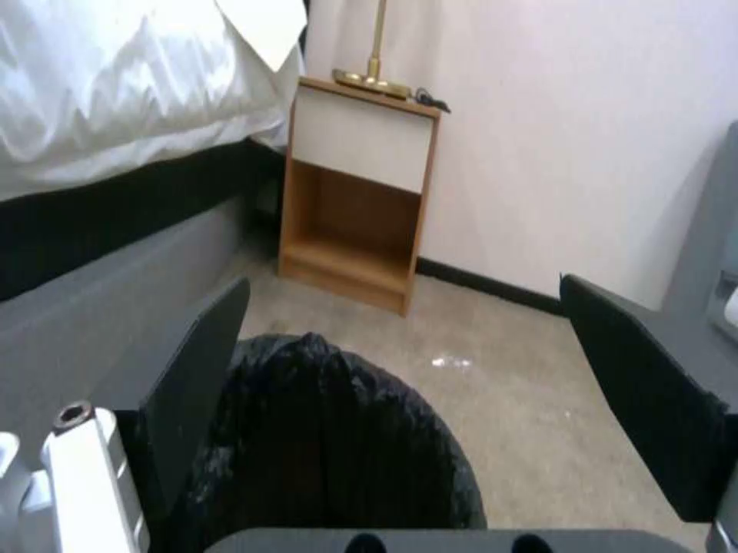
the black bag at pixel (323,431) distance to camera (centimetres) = 34.9
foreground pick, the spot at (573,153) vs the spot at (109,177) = spot at (109,177)
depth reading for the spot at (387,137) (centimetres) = 97.4
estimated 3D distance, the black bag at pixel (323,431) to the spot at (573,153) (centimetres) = 116.9
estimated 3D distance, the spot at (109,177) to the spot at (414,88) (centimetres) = 95.5
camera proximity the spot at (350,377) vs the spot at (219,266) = spot at (350,377)
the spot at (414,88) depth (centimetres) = 124.6
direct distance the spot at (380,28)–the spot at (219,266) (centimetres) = 66.9
